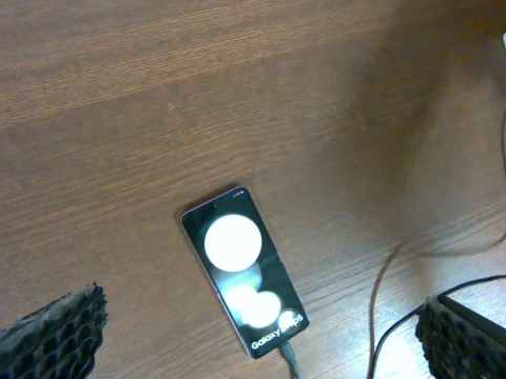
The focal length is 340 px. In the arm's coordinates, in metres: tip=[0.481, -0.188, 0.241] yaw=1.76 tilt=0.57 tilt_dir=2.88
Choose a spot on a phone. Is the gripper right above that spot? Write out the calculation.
Phone: pixel (222, 224)
Where the gripper would land: (199, 238)
Gap right in the picture ≈ 0.022 m
Gap up in the picture ≈ 0.012 m
Picture right, in the arm's axes = (cos(yaw), sin(yaw)) = (cos(1.76), sin(1.76)) = (-0.188, 0.982)
Picture up, in the arm's axes = (-sin(yaw), cos(yaw)) = (-0.982, -0.188)
Move = gap right × picture right + gap up × picture up = 0.022 × (-0.188, 0.982) + 0.012 × (-0.982, -0.188) = (-0.016, 0.019) m
Goal = tip + move = (0.481, -0.188) + (-0.016, 0.019) = (0.465, -0.169) m
Length of the move = √((-0.016)² + 0.019²) = 0.025 m
Lined up (within 0.02 m)? 0.025 ≥ 0.02, so no
